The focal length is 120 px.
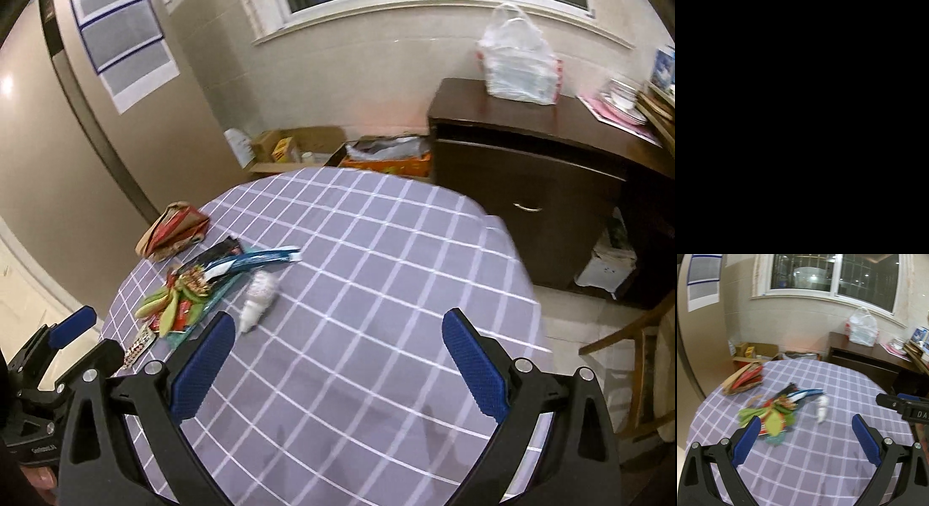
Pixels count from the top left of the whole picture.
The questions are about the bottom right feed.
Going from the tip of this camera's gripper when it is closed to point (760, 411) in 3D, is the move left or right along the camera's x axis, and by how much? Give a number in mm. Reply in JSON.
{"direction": "left", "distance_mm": 83}

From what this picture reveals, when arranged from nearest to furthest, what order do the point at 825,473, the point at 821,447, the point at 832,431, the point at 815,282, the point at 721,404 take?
the point at 825,473
the point at 821,447
the point at 832,431
the point at 721,404
the point at 815,282

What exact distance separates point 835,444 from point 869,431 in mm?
146

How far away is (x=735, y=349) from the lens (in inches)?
43.85

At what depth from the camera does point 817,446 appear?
192 mm

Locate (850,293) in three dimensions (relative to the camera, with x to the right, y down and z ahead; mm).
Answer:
(447, -836, 854)

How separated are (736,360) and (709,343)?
464 millimetres

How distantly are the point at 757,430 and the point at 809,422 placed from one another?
0.151m

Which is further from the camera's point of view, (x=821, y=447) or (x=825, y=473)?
(x=821, y=447)

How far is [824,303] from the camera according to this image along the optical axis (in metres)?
0.894

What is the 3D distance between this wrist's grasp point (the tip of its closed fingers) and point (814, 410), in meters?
0.134

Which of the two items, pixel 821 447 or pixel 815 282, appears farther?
pixel 815 282

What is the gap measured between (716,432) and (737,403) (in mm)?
89

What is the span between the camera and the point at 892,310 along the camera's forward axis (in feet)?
2.687

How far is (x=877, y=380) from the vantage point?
77.3cm

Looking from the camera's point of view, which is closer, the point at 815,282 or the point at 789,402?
the point at 789,402

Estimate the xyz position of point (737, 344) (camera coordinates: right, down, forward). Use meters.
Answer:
(-0.723, -0.394, 1.136)

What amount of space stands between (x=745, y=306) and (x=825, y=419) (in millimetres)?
1334

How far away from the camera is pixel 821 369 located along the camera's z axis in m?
0.389

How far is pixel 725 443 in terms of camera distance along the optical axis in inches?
2.39

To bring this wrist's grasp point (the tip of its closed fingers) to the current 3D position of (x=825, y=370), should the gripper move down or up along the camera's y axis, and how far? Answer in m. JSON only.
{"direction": "up", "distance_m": 0.071}

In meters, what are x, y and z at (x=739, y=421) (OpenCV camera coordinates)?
(-0.134, 0.086, 0.213)

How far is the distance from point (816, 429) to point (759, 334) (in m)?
1.248

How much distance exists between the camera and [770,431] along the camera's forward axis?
18.3cm

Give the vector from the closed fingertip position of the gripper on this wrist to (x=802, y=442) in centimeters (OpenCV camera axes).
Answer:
(-0.6, 7.5, 6.8)

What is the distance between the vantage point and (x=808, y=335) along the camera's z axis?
3.660 ft

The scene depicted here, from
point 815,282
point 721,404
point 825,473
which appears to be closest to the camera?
point 825,473
